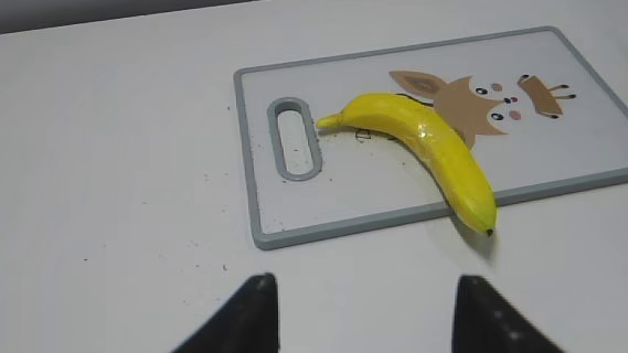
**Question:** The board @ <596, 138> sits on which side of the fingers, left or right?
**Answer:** right

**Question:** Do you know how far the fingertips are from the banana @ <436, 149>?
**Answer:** around 340 mm

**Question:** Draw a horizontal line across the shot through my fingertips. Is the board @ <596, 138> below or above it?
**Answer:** above

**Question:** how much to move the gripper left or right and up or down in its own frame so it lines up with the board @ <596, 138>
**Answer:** 219 mm right, then 79 mm down

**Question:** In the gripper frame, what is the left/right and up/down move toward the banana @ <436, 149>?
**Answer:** 64 mm right, then 71 mm down

